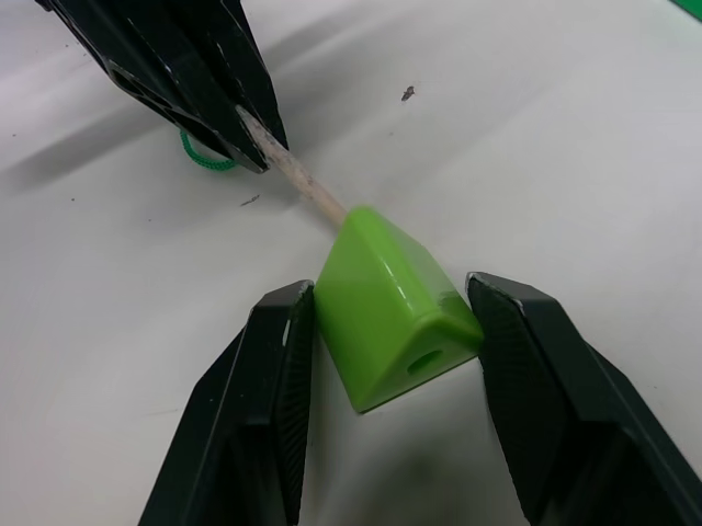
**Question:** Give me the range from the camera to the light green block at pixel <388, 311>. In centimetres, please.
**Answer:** 7.6 cm.

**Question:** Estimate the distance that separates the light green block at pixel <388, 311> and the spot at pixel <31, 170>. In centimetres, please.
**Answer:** 13.5 cm.

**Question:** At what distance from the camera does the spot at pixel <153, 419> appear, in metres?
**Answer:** 0.094 m.

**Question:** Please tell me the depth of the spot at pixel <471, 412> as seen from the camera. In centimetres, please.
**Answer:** 9.0 cm.

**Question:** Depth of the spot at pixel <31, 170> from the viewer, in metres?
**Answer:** 0.140 m.

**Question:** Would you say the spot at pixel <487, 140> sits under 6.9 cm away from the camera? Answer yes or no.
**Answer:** No.

